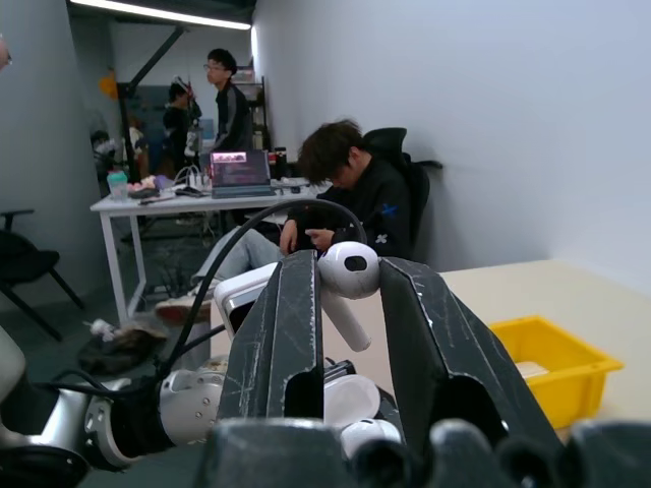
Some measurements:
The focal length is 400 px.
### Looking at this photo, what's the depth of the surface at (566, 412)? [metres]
about 0.390 m

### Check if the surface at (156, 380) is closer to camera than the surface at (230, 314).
no

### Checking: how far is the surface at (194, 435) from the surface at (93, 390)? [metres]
about 0.087 m

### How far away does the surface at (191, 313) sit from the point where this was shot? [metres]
about 0.282 m

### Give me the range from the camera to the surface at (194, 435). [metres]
about 0.282 m

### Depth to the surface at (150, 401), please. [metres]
about 0.286 m

